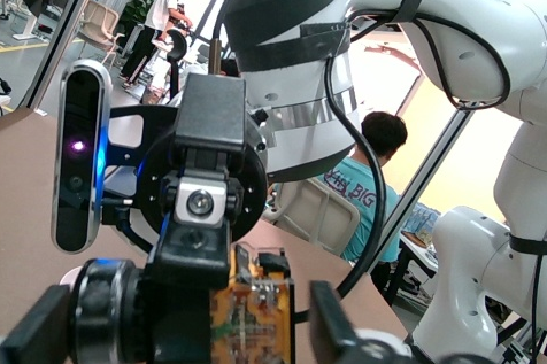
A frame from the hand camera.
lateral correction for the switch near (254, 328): Right
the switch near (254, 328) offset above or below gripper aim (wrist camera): 0.7 cm down
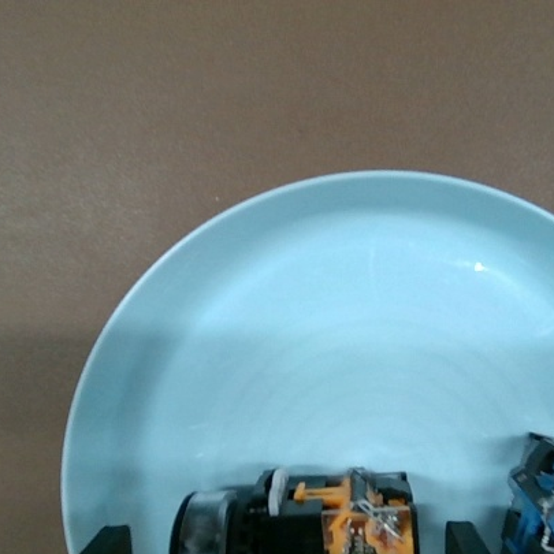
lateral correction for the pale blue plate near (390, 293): Right
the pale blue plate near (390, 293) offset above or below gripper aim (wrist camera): 7.5 cm up
